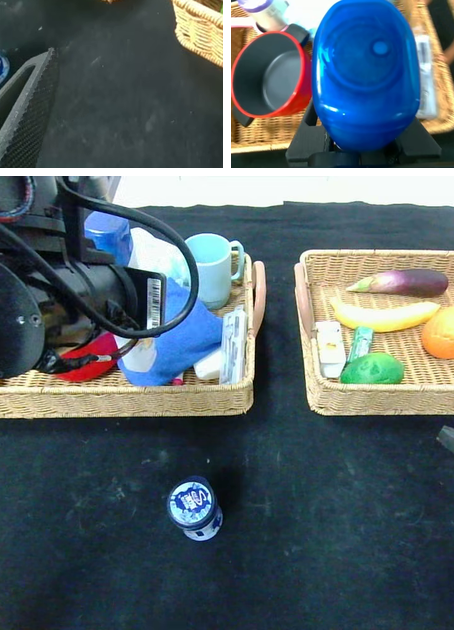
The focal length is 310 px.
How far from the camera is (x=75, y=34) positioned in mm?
359

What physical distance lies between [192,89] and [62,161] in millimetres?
134

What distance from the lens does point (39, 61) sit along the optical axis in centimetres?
11.8

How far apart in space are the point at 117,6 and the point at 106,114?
135mm

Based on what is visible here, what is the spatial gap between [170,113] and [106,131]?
6.1cm

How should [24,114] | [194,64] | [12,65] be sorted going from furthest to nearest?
1. [12,65]
2. [194,64]
3. [24,114]

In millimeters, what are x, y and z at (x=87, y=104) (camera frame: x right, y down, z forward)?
(-22, 19, 308)

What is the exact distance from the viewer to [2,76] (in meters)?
0.35

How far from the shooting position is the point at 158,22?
330 millimetres

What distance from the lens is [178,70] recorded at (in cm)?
29.5

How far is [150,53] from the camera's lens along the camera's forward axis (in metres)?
0.32

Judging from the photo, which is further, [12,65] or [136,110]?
[12,65]

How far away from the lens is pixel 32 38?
37.8cm

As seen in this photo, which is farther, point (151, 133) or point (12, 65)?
point (12, 65)

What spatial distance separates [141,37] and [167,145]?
0.12 meters

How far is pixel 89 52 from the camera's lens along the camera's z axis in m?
0.34

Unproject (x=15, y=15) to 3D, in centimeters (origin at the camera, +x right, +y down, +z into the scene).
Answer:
(-11.9, -8.6, 40.7)

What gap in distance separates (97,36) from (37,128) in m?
0.25

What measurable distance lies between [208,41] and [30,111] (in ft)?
0.68

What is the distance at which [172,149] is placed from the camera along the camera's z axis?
26.1 cm

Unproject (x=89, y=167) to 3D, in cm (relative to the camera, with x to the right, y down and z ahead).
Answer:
(-1.8, 7.3, 27.8)

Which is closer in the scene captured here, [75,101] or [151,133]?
[151,133]

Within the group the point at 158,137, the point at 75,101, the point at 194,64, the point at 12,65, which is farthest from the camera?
the point at 12,65
